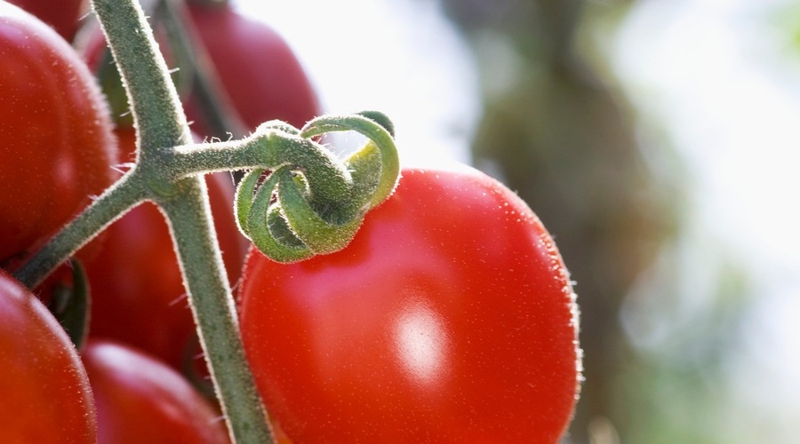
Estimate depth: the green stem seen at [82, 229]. About 12.7 cm
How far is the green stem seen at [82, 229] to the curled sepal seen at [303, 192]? About 2.1 cm
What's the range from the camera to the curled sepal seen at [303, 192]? About 12.4 cm
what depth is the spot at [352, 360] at About 12.7 cm
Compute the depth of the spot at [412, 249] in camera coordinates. About 12.9 cm
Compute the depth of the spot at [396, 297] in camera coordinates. About 12.7 cm
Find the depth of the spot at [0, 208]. About 12.8 cm
